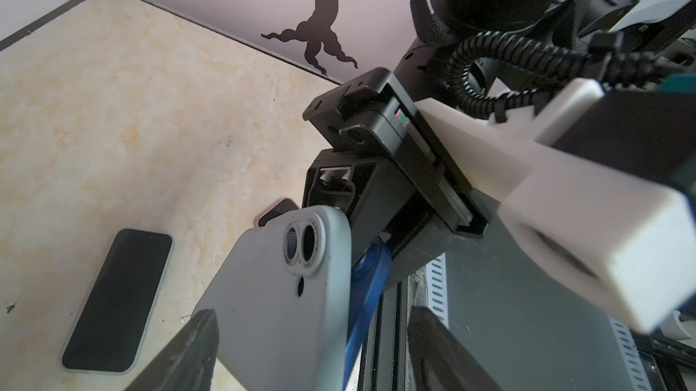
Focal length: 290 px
Question: Which way should the bare phone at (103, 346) slide to reach the nearer side edge of the photo, left or right? Answer in JSON.
Answer: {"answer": "left"}

Question: As seen from the camera, a string stretched from the gripper to the bare phone would run in which direction, left or right? Answer in JSON.
Answer: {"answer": "left"}

